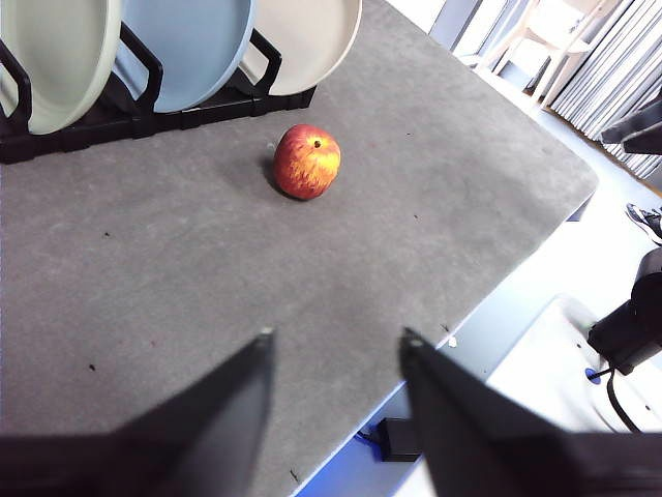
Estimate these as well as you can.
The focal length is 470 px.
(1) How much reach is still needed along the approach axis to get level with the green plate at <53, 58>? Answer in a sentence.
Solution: The fingertips would draw even with the green plate at <53, 58> after a forward move of 33.5 cm.
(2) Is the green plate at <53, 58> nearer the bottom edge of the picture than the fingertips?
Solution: No.
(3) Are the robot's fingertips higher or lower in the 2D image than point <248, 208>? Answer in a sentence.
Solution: The robot's fingertips are lower in the 2D image.
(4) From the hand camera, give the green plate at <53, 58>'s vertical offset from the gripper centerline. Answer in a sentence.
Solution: In the wrist view, the vertical jog that puts the tool tip in line with the green plate at <53, 58> is 8.4 cm up.
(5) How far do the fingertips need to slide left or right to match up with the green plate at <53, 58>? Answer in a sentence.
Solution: Centering the tool tip on the green plate at <53, 58> calls for a sideways translation of 25.3 cm to the left.
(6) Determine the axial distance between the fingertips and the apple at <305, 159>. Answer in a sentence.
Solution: Depth-wise, along the approach, the apple at <305, 159> lies in front of the fingers by 36.5 cm.
